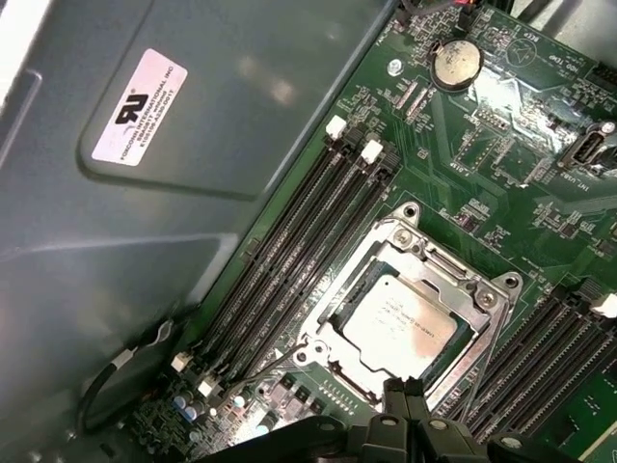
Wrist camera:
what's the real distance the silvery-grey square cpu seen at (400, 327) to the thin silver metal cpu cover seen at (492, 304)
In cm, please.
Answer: 4
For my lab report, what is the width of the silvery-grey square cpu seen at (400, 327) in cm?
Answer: 4
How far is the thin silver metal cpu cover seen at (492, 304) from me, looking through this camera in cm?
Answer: 17
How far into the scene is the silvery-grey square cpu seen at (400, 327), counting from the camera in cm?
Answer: 18
